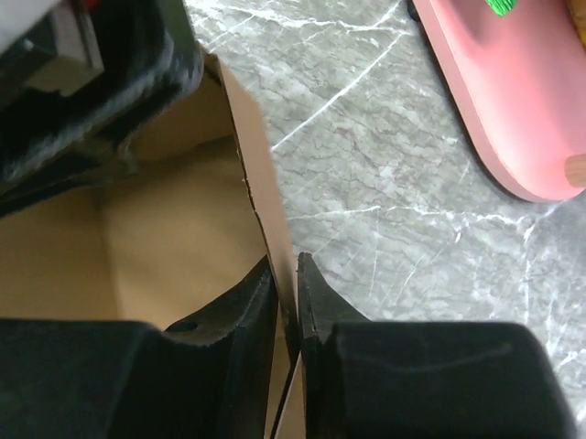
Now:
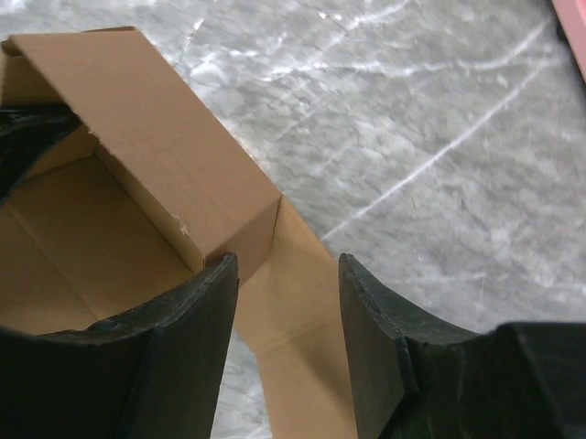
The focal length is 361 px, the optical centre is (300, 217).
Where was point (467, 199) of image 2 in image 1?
[358, 140]
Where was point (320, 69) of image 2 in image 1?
[217, 9]
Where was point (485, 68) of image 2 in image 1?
[361, 29]
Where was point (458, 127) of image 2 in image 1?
[345, 77]
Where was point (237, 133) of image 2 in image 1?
hidden
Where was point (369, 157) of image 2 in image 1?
[271, 99]
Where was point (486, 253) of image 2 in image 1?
[377, 188]
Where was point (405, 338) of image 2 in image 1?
on the gripper
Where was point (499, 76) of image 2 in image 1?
[371, 38]
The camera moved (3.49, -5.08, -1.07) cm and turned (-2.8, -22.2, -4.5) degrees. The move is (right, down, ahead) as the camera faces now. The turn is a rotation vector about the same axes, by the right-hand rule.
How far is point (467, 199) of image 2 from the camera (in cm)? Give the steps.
In image 1: (358, 140)
Lens distortion: small
Without the rotation = (358, 140) rotated by (2.8, 22.2, 4.5) degrees = (530, 119)
Shift in y = 119 - 199 = -80 px
Pixels from centre = 119 - 217 = -98 px
Depth = (focal length * move down - pixels from centre * move ahead) / shift = (361 * (-5.08) - (-98) * (-1.07)) / (-80) = (-1833.88 - 104.86) / (-80) = -1938.74 / (-80) = 24.2 cm
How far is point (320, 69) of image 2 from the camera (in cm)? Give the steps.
In image 1: (217, 9)
Lens distortion: small
Without the rotation = (217, 9) rotated by (2.8, 22.2, 4.5) degrees = (376, -15)
Shift in y = -15 - 69 = -84 px
Pixels from centre = -15 - 217 = -232 px
Depth = (focal length * move down - pixels from centre * move ahead) / shift = (361 * (-5.08) - (-232) * (-1.07)) / (-84) = (-1833.88 - 248.24) / (-84) = -2082.12 / (-84) = 24.8 cm
